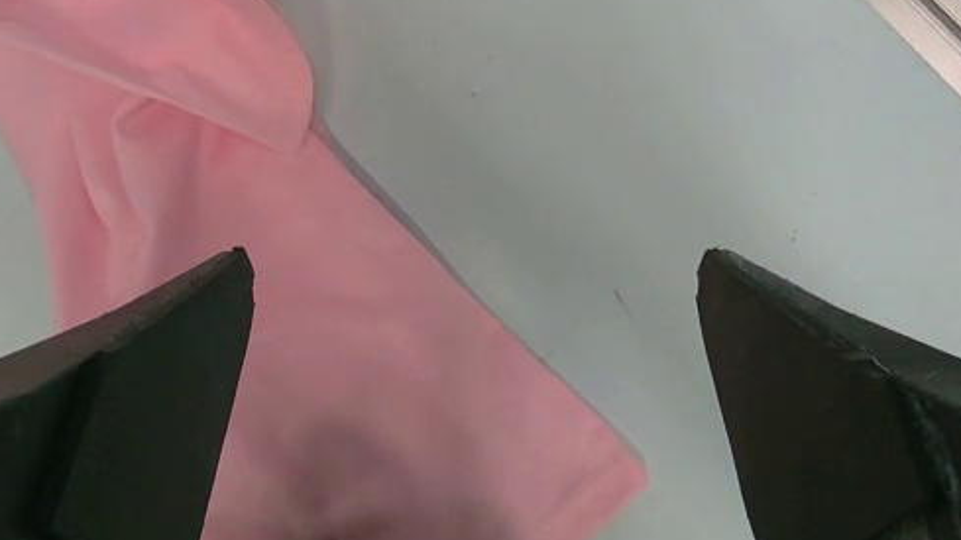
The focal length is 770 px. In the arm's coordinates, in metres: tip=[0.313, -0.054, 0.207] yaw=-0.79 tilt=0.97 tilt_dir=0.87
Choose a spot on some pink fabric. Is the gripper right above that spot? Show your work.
Pink fabric: pixel (111, 24)
Where the gripper would land: (540, 253)
Gap right in the image ~ -0.189 m
Gap up in the image ~ 0.104 m
Image right, in the arm's axes = (cos(yaw), sin(yaw)) = (cos(-0.79), sin(-0.79)) = (0.704, -0.710)
Image up, in the arm's axes = (-sin(yaw), cos(yaw)) = (0.710, 0.704)
Move = gap right * image right + gap up * image up = -0.189 * (0.704, -0.710) + 0.104 * (0.710, 0.704) = (-0.059, 0.207) m
Goal = tip + move = (0.313, -0.054) + (-0.059, 0.207) = (0.254, 0.153) m
Length of the move = sqrt((-0.059)**2 + 0.207**2) = 0.215 m
Lined up (within 0.02 m)? 0.215 >= 0.02, so no
